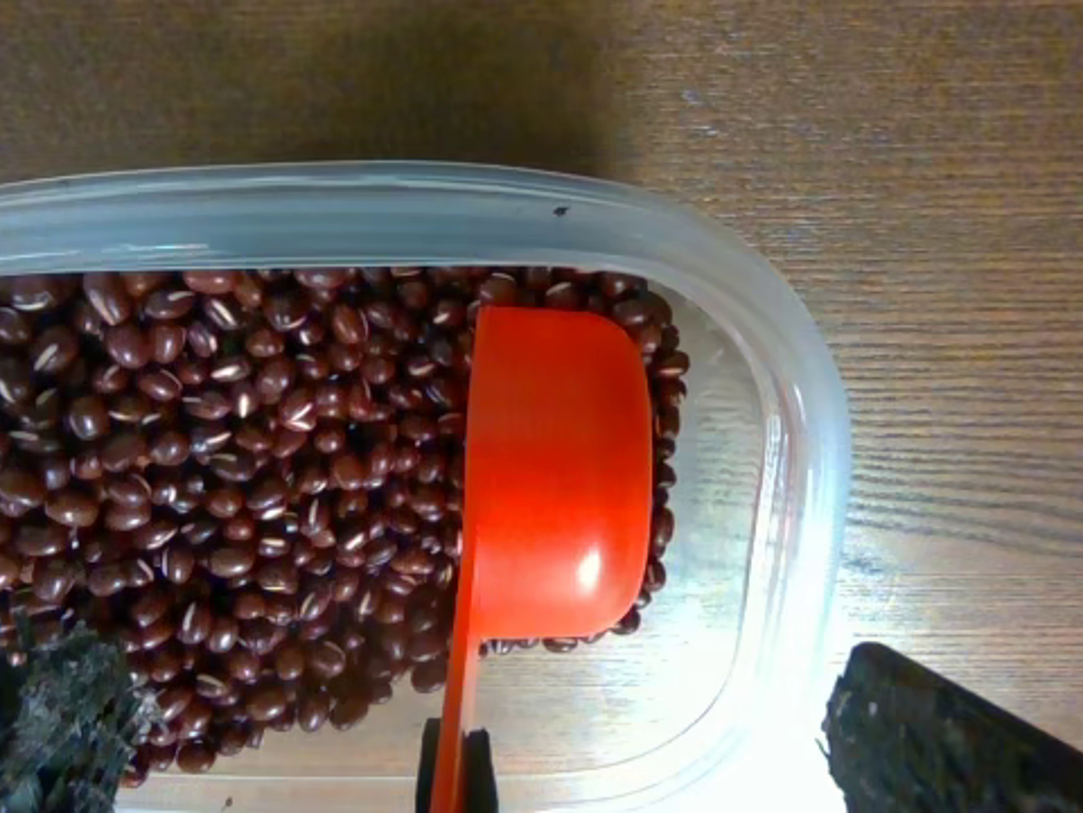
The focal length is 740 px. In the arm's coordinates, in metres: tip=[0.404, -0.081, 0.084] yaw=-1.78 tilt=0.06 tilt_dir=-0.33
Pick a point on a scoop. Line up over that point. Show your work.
Scoop: at (556, 450)
Going straight down, the gripper lands at: (491, 587)
Gap right in the picture ~ 0.009 m
Gap up in the picture ~ 0.021 m
Picture right, in the arm's axes = (cos(yaw), sin(yaw)) = (cos(-1.78), sin(-1.78)) = (-0.208, -0.978)
Picture up, in the arm's axes = (-sin(yaw), cos(yaw)) = (0.978, -0.208)
Move = gap right * picture right + gap up * picture up = 0.009 * (-0.208, -0.978) + 0.021 * (0.978, -0.208) = (0.019, -0.013) m
Target = tip + move = (0.404, -0.081) + (0.019, -0.013) = (0.423, -0.094) m
Length of the move = sqrt(0.019**2 + (-0.013)**2) = 0.023 m
Lined up before moving (within 0.02 m)? 0.023 >= 0.02, so no
